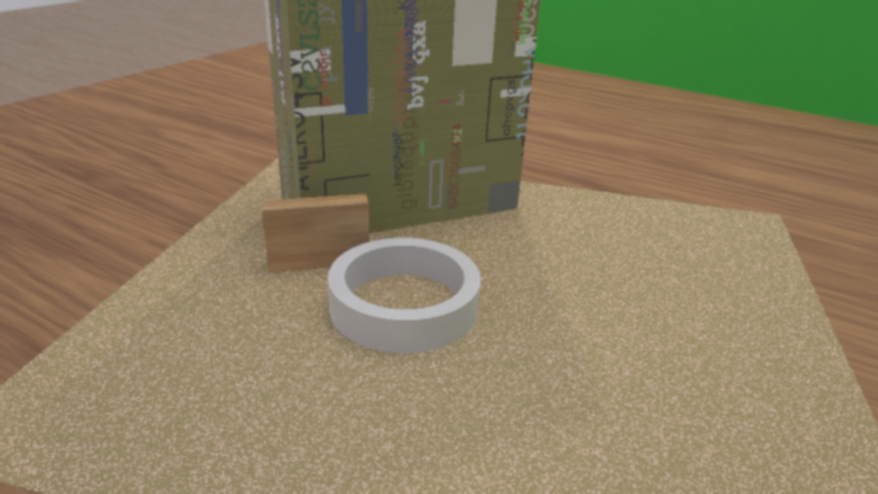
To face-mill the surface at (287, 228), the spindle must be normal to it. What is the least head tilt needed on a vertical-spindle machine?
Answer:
90°
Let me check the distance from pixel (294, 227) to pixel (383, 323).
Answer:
4.3 inches
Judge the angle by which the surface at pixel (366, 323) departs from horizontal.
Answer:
89°
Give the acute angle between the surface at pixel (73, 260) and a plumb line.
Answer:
90°
